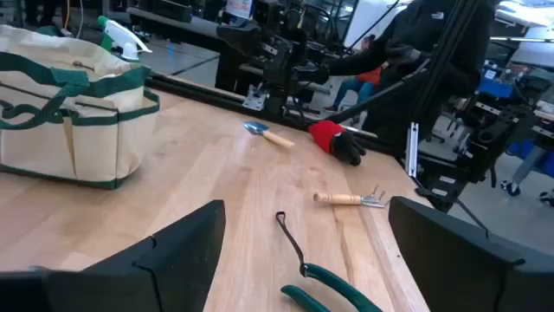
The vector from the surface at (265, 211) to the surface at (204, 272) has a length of 12.2in.
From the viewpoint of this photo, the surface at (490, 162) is 30.4in away.
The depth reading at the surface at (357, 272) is 13.2in.
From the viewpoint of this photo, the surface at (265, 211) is 15.5in away.
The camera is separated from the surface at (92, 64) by 13.8in.
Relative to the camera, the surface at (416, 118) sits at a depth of 28.9in.
